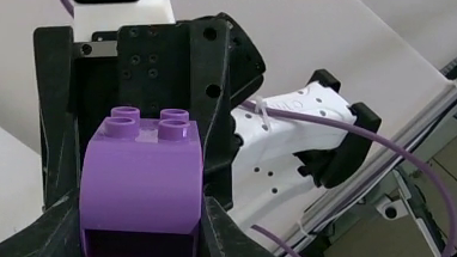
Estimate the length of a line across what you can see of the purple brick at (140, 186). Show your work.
Physical size ≈ 3.2 cm
Endpoints: (80, 184), (201, 188)
Size in pixels = sqrt((201 - 80)^2 + (188 - 184)^2) = 121 px
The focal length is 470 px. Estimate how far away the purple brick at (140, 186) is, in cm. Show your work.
Distance = focal length * physical size / size in pixels = 470 * 3.2 / 121 = 12.4 cm
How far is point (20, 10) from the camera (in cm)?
81.0
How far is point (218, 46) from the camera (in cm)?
24.3
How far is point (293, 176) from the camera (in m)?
0.567
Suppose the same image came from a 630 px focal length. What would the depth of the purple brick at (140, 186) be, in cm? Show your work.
Distance = focal length * physical size / size in pixels = 630 * 3.2 / 121 = 16.7 cm
